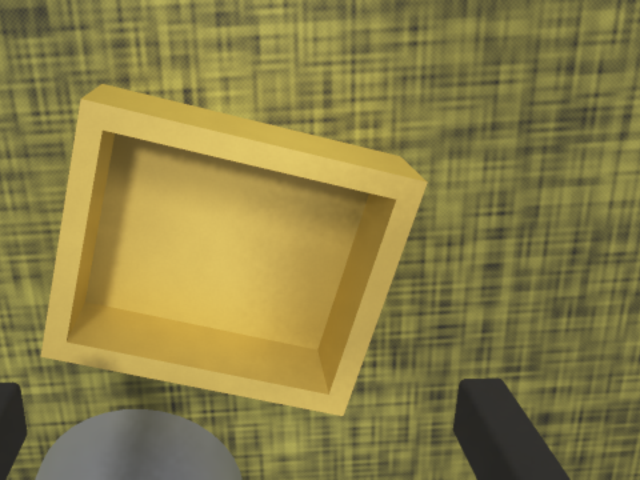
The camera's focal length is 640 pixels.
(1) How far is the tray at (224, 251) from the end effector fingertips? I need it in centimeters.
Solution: I'd put it at 7.5 centimeters.
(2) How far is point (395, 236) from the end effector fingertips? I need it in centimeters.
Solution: I'd put it at 6.8 centimeters.
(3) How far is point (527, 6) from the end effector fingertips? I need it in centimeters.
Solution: I'd put it at 13.8 centimeters.
